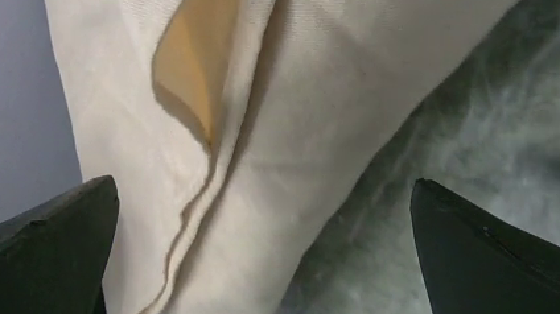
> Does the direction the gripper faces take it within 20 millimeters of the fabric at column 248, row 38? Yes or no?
no
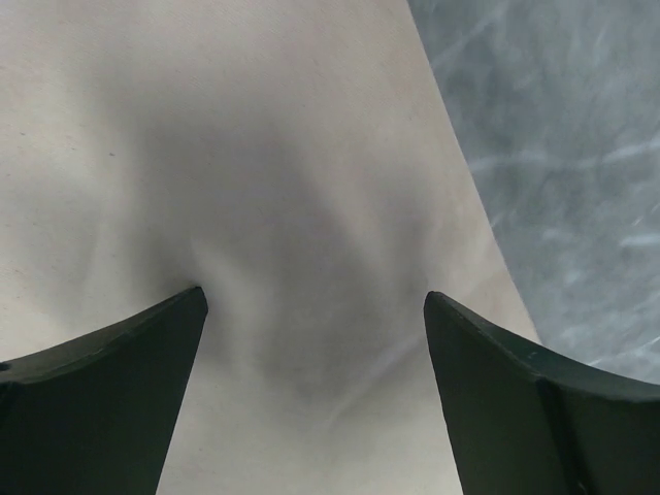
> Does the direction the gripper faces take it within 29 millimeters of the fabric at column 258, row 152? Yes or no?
no
